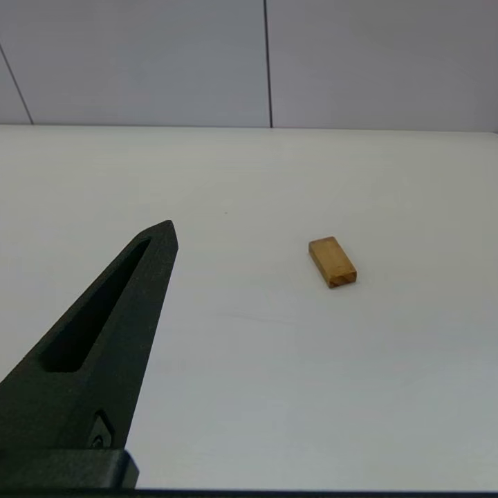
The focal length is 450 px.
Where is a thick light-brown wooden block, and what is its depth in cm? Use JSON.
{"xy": [324, 250], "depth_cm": 44.9}
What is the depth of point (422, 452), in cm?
31.0
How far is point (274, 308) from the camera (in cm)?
41.8
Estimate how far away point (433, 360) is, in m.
0.371
